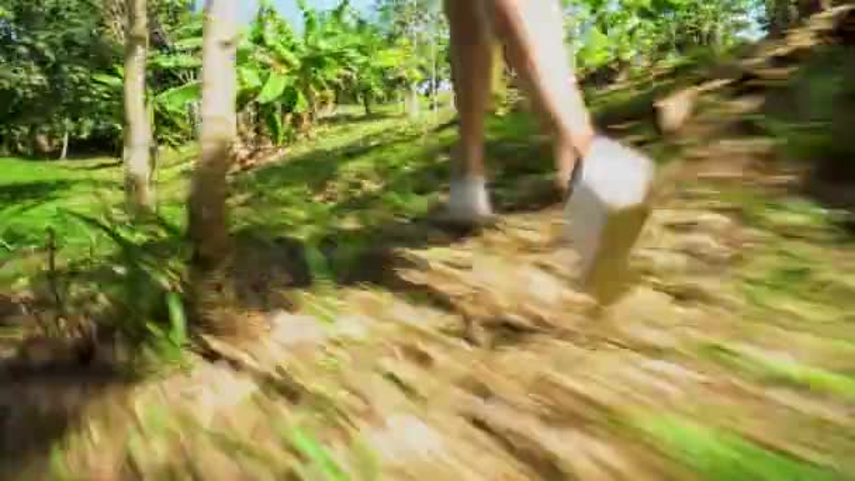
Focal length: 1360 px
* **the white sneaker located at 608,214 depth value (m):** 2.08
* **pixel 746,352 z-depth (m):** 2.02
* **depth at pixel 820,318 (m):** 2.09
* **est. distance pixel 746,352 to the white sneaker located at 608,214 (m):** 0.29
